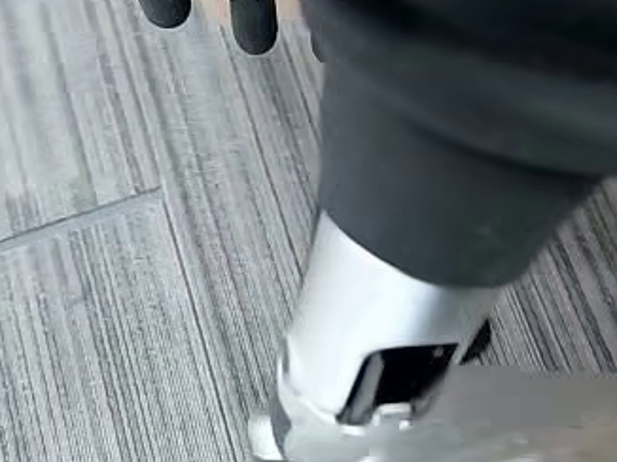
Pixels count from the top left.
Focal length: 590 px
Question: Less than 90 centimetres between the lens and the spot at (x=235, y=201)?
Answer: yes

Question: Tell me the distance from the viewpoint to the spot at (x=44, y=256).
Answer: I'd estimate 60.8 centimetres.

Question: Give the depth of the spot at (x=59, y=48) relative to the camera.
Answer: Somewhere near 63.3 centimetres.

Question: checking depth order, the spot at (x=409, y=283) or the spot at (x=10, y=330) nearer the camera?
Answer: The spot at (x=409, y=283), I think.

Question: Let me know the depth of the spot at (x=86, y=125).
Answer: 62.0 centimetres, roughly.

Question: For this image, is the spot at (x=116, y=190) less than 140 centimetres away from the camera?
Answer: yes

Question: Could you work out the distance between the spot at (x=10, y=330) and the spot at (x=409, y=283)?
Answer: Around 61.6 centimetres, point to point.

